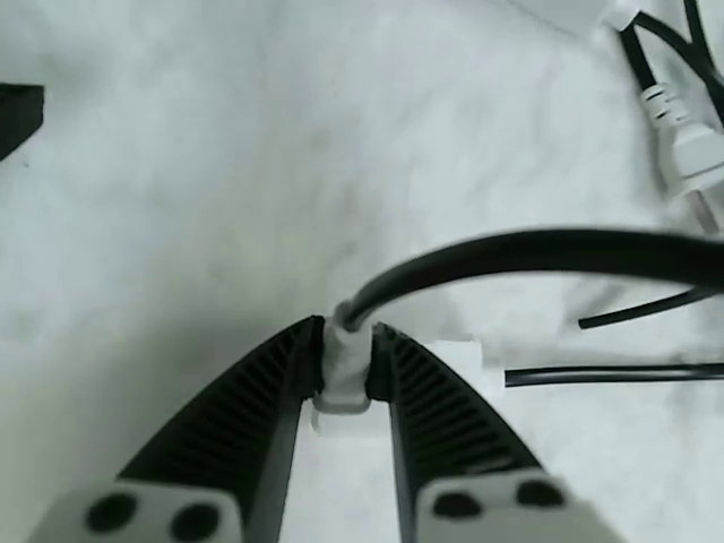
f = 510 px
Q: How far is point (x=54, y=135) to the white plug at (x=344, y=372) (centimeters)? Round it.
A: 14 centimeters
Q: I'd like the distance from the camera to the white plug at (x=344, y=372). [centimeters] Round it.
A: 13 centimeters
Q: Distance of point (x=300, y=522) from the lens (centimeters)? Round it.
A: 16 centimeters
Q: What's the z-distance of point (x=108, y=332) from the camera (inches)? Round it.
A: 7 inches
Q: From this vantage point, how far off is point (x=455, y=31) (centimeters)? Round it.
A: 19 centimeters
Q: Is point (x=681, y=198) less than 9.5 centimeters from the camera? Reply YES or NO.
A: NO
